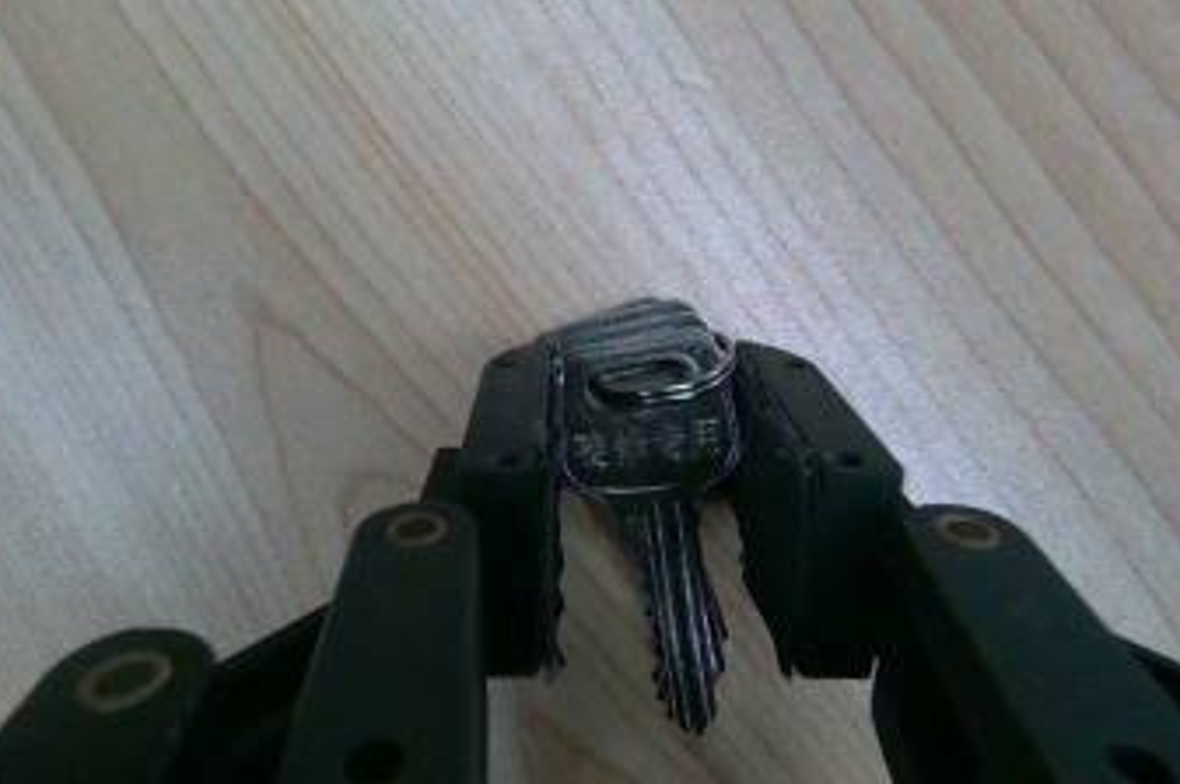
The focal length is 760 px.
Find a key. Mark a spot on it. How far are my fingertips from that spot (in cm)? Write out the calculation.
Where the fingertips would meet: pixel (640, 407), depth ≈ 11.2 cm
Key: pixel (649, 432), depth ≈ 8.5 cm
Ahead = object depth - fingertip depth = 8.5 - 11.2 = -2.7 cm
Right of the fingertips ≈ -0.1 cm
Down from the fingertips ≈ 0.1 cm
Total distance = √(ahead² + right² + down²) = √((-2.7)² + (-0.1)² + 0.1²) = 2.7 cm
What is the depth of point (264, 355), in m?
0.11
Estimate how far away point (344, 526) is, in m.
0.11
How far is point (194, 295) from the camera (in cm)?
11.5
